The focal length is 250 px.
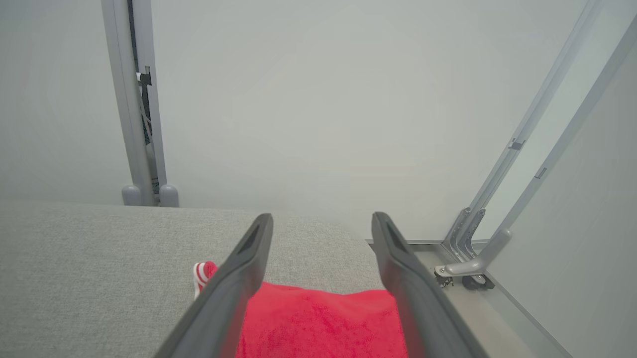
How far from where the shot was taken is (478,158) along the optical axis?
72.1 cm

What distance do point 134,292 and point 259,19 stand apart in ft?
1.62

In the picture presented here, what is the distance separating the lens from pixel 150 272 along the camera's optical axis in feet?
0.78

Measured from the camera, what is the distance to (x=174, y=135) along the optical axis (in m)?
0.55

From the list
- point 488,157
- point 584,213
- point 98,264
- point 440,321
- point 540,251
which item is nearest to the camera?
point 440,321

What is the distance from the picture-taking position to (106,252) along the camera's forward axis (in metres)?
0.25

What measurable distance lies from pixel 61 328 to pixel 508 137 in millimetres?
953

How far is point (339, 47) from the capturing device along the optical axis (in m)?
0.51

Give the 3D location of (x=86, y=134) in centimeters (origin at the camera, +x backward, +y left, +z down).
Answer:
(-49.8, 48.3, -13.1)

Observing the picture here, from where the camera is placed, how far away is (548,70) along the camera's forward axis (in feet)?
2.00

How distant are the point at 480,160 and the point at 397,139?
293 millimetres

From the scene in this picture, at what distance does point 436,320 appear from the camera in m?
0.06

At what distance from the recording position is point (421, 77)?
570 mm

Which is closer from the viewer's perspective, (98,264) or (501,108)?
(98,264)

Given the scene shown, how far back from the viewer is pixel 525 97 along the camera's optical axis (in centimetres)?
63.7

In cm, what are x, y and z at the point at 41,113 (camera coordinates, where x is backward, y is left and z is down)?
(-45.7, 54.4, -16.5)

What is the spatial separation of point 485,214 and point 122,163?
1.06m

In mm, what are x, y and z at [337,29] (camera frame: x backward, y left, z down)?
(-493, -40, -341)

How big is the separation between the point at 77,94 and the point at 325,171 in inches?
21.35

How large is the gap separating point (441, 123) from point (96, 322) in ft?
2.42

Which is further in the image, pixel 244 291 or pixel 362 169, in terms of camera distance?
pixel 362 169

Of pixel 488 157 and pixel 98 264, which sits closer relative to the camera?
pixel 98 264

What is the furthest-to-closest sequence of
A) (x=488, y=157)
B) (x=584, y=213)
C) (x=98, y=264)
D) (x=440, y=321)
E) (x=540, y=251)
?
1. (x=488, y=157)
2. (x=540, y=251)
3. (x=584, y=213)
4. (x=98, y=264)
5. (x=440, y=321)
